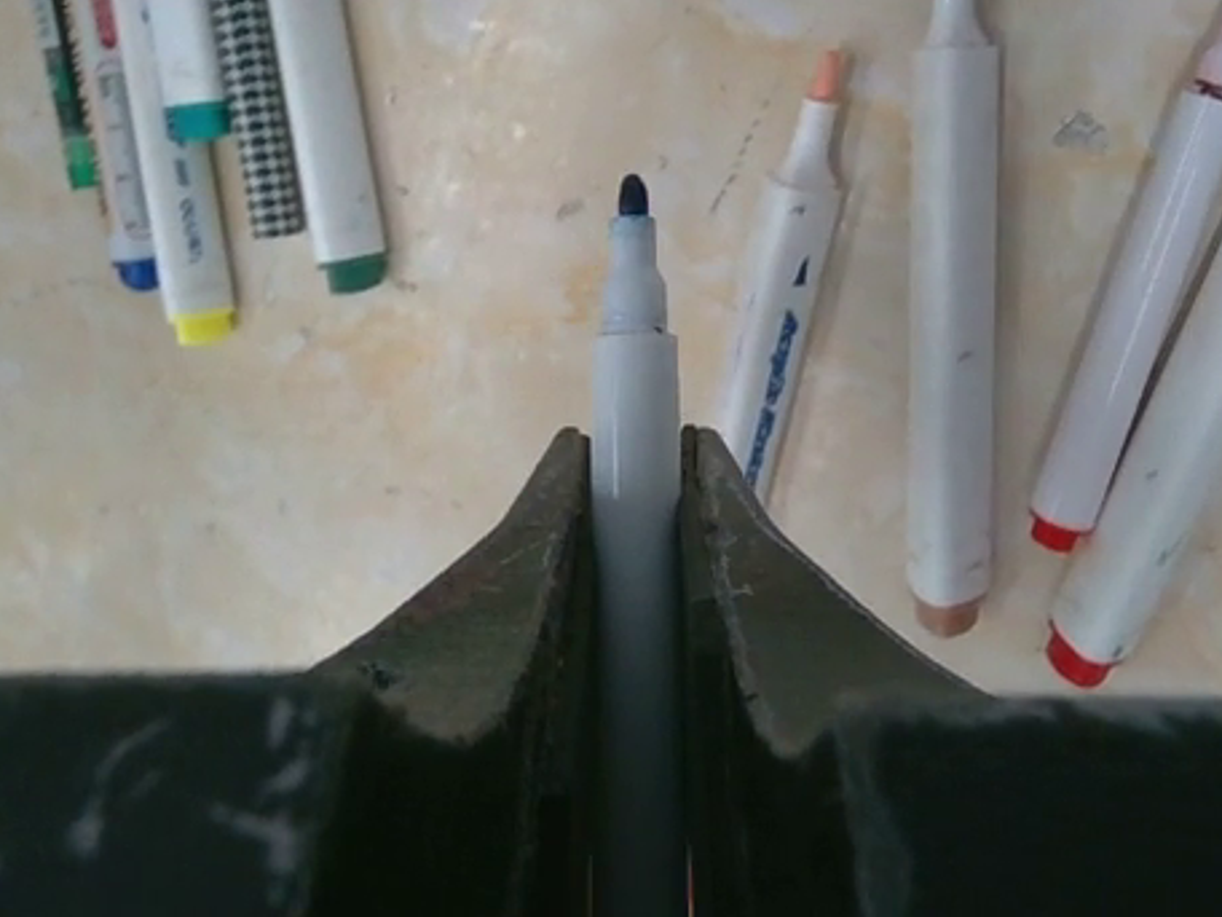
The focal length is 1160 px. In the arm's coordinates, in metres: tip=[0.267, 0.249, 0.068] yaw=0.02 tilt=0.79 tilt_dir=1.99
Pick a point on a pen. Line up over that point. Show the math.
Pen: at (631, 301)
Spot straight below the gripper: (754, 379)
Gap right in the picture ≈ 0.008 m (measured parallel to the ground, though from here the point appears left of the landing spot)
Gap up in the picture ≈ 0.024 m
Picture right, in the arm's axes = (cos(yaw), sin(yaw)) = (cos(0.02), sin(0.02)) = (1.000, 0.020)
Picture up, in the arm's axes = (-sin(yaw), cos(yaw)) = (-0.020, 1.000)
Move = gap right × picture right + gap up × picture up = 0.008 × (1.000, 0.020) + 0.024 × (-0.020, 1.000) = (0.008, 0.024) m
Goal = tip + move = (0.267, 0.249) + (0.008, 0.024) = (0.275, 0.273) m
Distance to move = √(0.008² + 0.024²) = 0.025 m
Lined up to begin with (within 0.02 m)? 0.025 ≥ 0.02, so no
